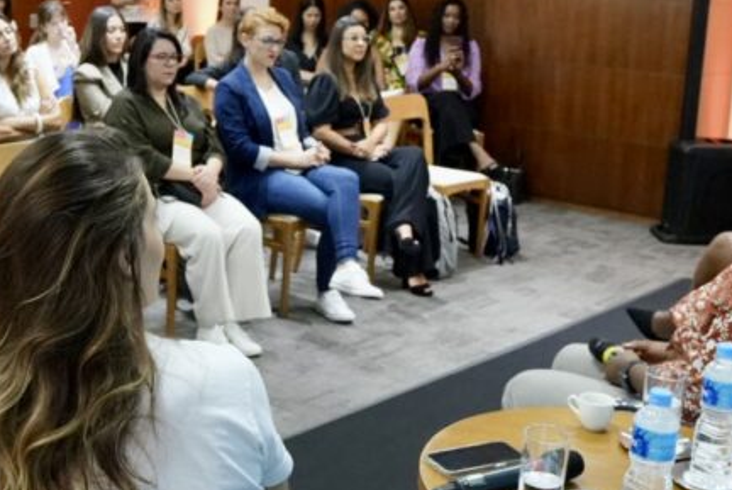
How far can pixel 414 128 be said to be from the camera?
676 centimetres

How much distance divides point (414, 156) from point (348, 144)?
1.17 feet

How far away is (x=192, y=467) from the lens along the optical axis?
57.0 inches

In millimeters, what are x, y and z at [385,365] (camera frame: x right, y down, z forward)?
(70, 485, 4903)

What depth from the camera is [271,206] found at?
5.49 metres

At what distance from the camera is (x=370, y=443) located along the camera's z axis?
4101 millimetres

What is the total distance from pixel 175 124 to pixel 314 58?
4827 millimetres

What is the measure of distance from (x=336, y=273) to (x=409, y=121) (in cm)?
137

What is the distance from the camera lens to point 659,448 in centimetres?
218

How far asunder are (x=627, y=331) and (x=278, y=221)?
1.65 m

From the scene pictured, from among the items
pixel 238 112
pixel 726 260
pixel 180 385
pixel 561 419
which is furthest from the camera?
pixel 238 112

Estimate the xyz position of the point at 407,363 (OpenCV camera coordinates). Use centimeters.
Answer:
(16, 48, 494)

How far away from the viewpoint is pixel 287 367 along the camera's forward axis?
4.80m

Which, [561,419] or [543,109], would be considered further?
[543,109]

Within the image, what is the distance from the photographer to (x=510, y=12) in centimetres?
846

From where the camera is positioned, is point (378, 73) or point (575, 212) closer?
point (378, 73)

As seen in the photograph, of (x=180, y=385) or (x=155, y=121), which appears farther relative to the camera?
(x=155, y=121)

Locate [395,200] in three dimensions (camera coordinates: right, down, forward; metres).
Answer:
(0.14, -0.22, 5.97)

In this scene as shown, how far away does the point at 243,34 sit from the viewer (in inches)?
218

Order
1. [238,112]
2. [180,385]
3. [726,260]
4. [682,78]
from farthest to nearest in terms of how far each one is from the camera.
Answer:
1. [682,78]
2. [238,112]
3. [726,260]
4. [180,385]

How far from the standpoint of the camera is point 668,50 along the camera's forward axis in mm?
7865

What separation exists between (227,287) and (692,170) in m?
3.70

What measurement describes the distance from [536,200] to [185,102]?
4089mm
